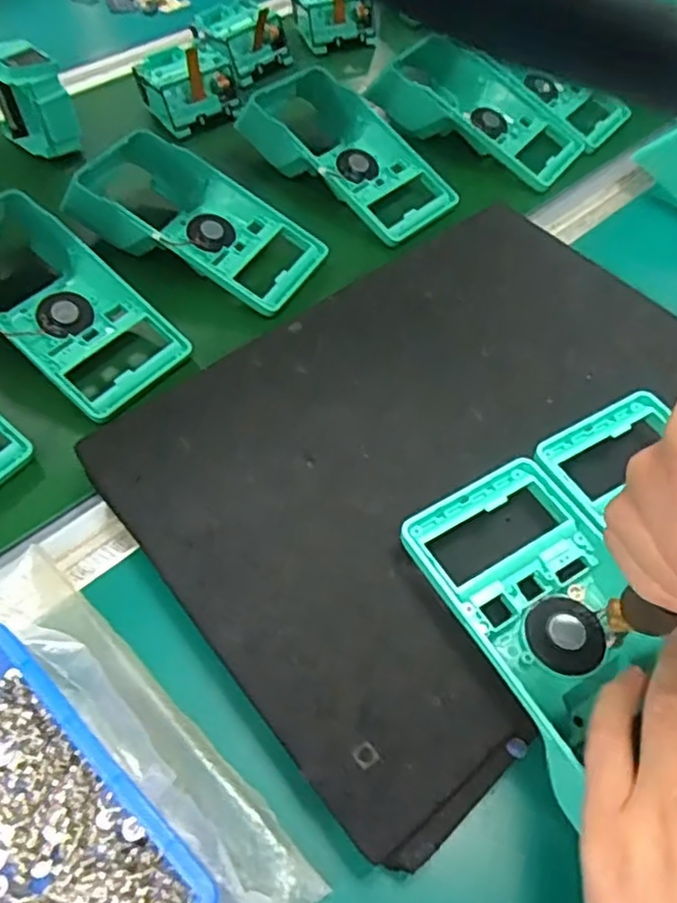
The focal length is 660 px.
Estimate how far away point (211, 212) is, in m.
0.45
